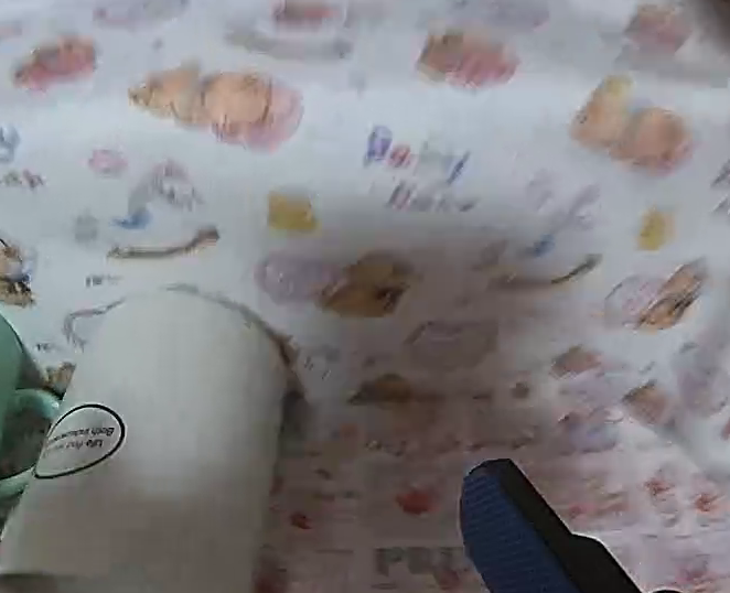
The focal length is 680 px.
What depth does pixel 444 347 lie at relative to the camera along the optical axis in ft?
0.89

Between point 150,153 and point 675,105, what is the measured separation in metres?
0.17

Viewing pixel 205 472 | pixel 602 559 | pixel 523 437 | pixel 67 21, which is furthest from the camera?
pixel 523 437

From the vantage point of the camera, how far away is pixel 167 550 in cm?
16.3

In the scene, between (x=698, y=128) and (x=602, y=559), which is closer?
(x=602, y=559)

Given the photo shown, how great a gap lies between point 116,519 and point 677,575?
217 millimetres

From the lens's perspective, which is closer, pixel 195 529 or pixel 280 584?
pixel 195 529

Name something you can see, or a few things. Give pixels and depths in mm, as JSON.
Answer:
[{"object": "grey cup", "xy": [160, 472], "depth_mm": 180}]

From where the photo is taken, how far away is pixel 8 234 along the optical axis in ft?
0.67

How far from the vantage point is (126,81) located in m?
0.19

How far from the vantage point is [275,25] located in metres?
0.21

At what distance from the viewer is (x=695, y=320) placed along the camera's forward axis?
27.4 centimetres

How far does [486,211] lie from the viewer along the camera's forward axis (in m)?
0.21

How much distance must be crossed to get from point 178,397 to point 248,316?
55 millimetres

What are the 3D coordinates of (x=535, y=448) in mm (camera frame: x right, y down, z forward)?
(75, 64, 282)

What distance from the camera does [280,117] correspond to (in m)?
0.19

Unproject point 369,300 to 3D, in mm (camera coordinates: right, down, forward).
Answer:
(2, 1, 246)

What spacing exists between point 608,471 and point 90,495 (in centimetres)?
21.0
